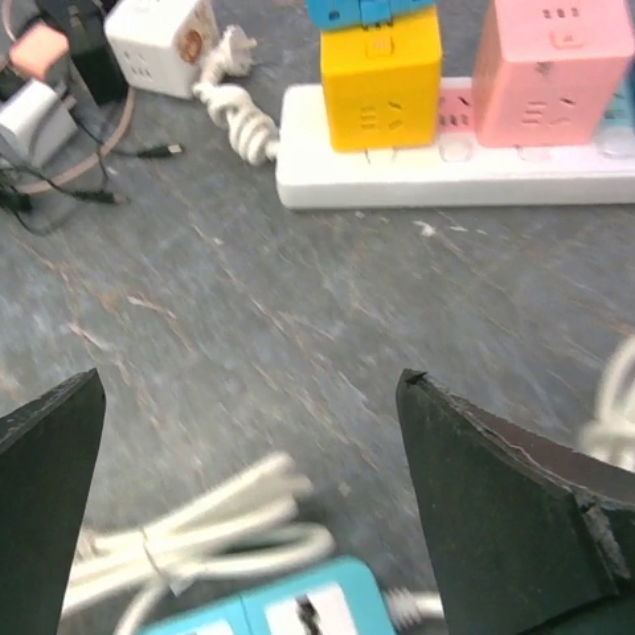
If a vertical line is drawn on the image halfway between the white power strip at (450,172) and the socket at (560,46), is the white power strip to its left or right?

Left

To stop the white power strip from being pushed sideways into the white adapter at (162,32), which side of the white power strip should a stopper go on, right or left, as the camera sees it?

Left

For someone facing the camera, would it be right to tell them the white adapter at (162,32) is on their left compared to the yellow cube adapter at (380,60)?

No

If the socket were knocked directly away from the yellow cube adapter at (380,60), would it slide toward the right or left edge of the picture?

Right

